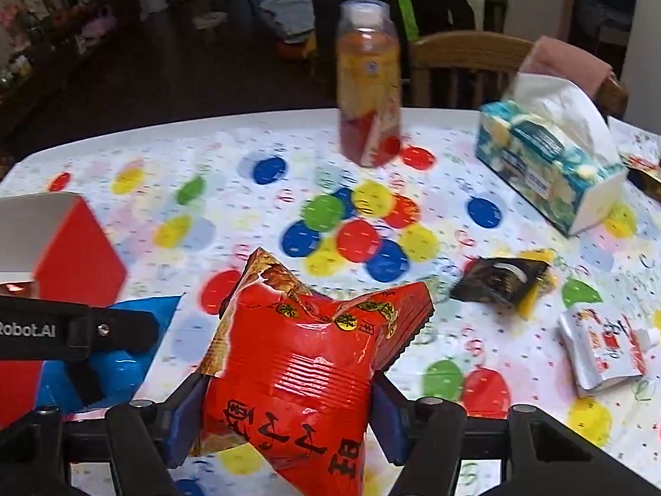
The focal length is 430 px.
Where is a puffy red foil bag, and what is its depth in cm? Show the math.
Location: (291, 358)
Opposite edges: (215, 333), (369, 392)
Span in pixels = √((369 - 215)² + (392 - 333)²) = 165 px
Real span ≈ 5.0 cm
Depth = focal length × real span / span in pixels = 430 × 5.0 / 165 = 13.0 cm
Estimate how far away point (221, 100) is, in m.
2.136
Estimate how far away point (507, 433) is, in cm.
7.9
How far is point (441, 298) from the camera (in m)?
0.350
